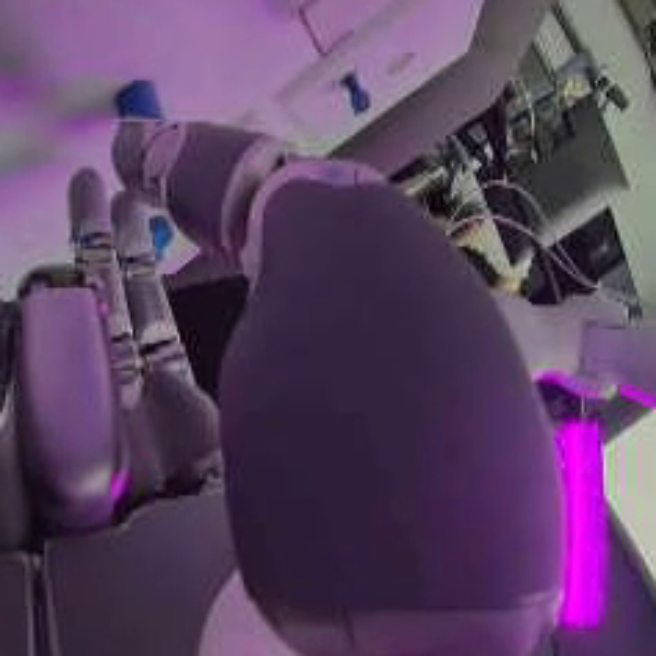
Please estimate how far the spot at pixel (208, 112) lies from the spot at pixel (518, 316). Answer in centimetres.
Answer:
39.7 cm
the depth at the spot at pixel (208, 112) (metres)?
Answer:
0.177 m
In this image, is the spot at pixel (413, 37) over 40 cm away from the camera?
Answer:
no
